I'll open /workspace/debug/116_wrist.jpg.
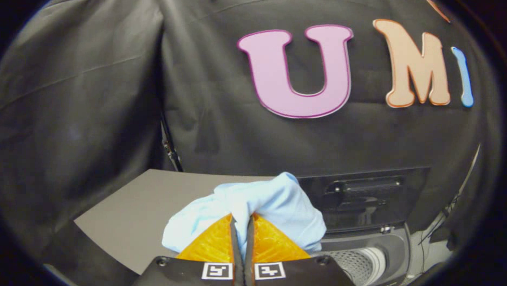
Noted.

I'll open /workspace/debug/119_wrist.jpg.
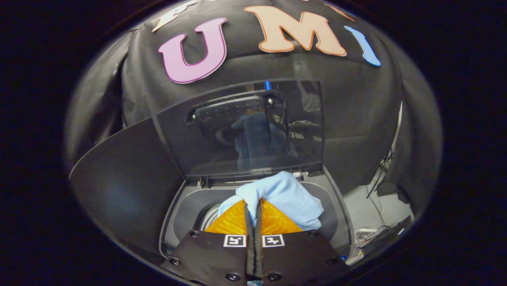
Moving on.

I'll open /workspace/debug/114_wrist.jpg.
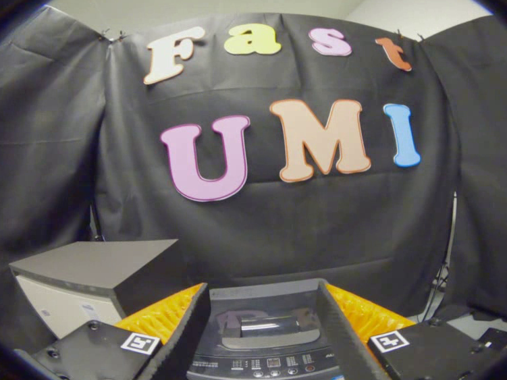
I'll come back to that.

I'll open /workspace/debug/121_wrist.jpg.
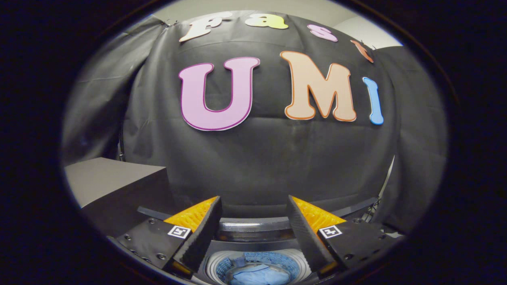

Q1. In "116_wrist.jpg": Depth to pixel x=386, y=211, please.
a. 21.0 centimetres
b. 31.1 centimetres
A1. b. 31.1 centimetres

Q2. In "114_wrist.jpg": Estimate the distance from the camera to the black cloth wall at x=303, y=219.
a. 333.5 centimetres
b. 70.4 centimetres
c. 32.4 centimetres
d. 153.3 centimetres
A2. b. 70.4 centimetres

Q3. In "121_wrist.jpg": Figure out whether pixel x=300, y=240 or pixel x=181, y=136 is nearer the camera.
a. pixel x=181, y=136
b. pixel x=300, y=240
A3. b. pixel x=300, y=240

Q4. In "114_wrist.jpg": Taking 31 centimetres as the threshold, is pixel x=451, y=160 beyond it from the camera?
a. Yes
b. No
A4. a. Yes

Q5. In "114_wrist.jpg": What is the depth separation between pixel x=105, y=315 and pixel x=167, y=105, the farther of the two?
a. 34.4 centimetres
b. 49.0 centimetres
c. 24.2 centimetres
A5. b. 49.0 centimetres

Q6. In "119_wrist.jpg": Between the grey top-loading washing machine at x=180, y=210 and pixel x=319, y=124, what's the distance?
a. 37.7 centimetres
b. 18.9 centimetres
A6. a. 37.7 centimetres

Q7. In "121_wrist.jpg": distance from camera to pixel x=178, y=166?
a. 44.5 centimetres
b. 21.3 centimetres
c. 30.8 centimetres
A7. a. 44.5 centimetres

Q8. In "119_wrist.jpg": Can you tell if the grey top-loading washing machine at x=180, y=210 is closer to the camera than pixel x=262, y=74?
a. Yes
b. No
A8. a. Yes

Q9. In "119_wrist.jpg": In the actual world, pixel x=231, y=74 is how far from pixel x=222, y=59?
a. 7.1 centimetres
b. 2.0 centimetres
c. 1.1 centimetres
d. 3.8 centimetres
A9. a. 7.1 centimetres

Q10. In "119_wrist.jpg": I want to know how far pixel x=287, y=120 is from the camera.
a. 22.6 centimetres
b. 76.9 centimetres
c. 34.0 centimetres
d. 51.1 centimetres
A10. a. 22.6 centimetres

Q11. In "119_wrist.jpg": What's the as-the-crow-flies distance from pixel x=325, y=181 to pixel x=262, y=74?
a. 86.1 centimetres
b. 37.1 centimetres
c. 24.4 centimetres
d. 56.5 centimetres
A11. b. 37.1 centimetres

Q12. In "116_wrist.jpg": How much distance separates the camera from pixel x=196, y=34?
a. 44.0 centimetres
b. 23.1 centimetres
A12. a. 44.0 centimetres

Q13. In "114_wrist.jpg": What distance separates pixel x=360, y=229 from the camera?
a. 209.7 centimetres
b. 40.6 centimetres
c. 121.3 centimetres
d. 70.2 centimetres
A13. d. 70.2 centimetres

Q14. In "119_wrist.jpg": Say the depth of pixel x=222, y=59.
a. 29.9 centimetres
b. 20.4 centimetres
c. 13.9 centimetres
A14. a. 29.9 centimetres

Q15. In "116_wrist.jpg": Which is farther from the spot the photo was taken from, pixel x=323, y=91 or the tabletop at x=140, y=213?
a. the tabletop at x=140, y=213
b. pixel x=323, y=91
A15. b. pixel x=323, y=91

